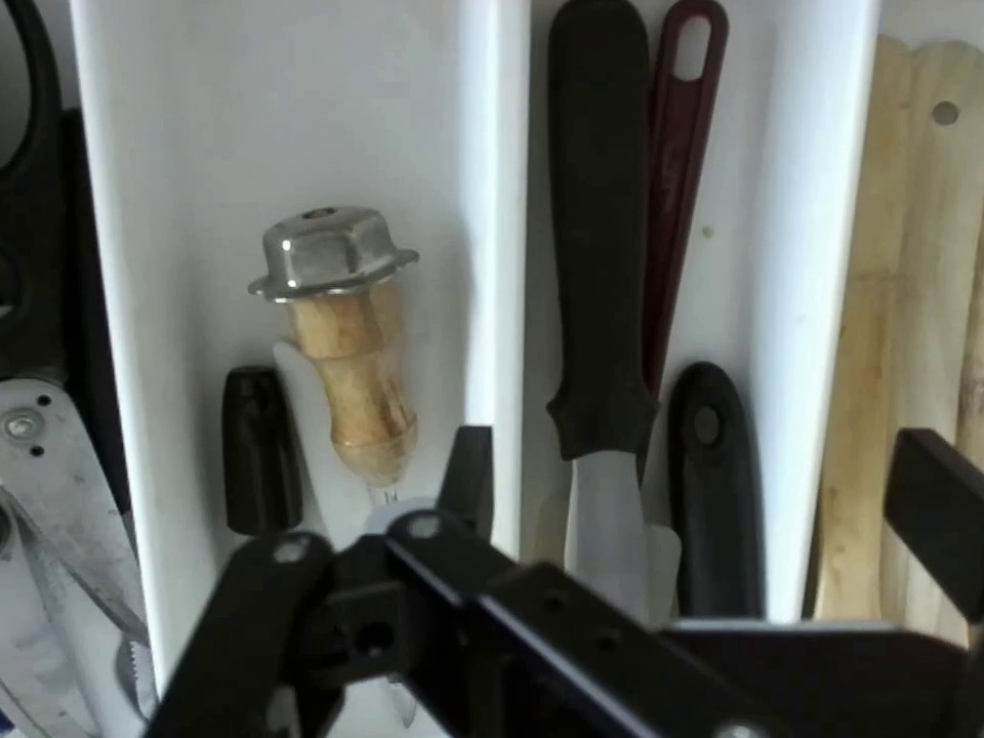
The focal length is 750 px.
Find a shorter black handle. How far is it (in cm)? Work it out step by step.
Location: (716, 503)
Edges: (669, 493), (760, 489)
Apparent size = √((760 − 669)² + (493 − 489)²) = 91 px
True size ≈ 3.1 cm
Depth = focal length × true size ÷ apparent size = 750 × 3.1 ÷ 91 = 25.5 cm
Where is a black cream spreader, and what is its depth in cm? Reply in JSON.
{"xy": [603, 308], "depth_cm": 22.5}
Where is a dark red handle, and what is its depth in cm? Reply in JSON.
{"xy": [677, 194], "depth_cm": 23.0}
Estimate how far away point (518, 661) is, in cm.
8.8
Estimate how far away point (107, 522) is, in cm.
21.3
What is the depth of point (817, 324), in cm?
22.7
